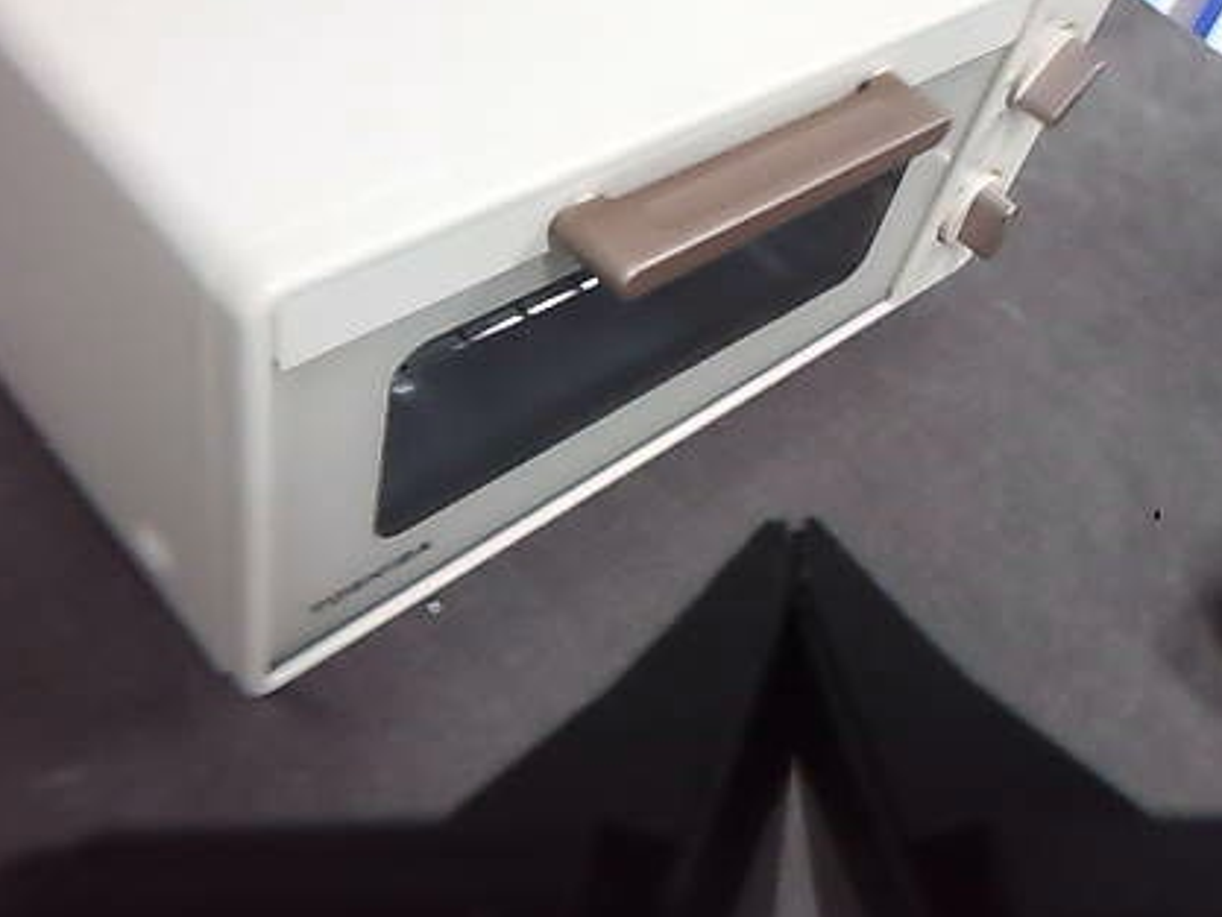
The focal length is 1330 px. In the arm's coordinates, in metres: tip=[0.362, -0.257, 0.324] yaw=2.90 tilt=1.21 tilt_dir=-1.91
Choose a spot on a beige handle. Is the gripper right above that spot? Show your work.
Beige handle: pixel (640, 238)
Spot straight below the gripper: below the picture
Gap right in the picture ≈ -0.010 m
Gap up in the picture ≈ 0.184 m
Picture right, in the arm's axes = (cos(yaw), sin(yaw)) = (cos(2.90), sin(2.90)) = (-0.971, 0.239)
Picture up, in the arm's axes = (-sin(yaw), cos(yaw)) = (-0.239, -0.971)
Move = gap right · picture right + gap up · picture up = -0.010 · (-0.971, 0.239) + 0.184 · (-0.239, -0.971) = (-0.034, -0.181) m
New position = tip + move = (0.362, -0.257) + (-0.034, -0.181) = (0.328, -0.438) m
Distance to move = √((-0.034)² + (-0.181)²) = 0.184 m
Lined up (within 0.02 m)? 0.184 ≥ 0.02, so no
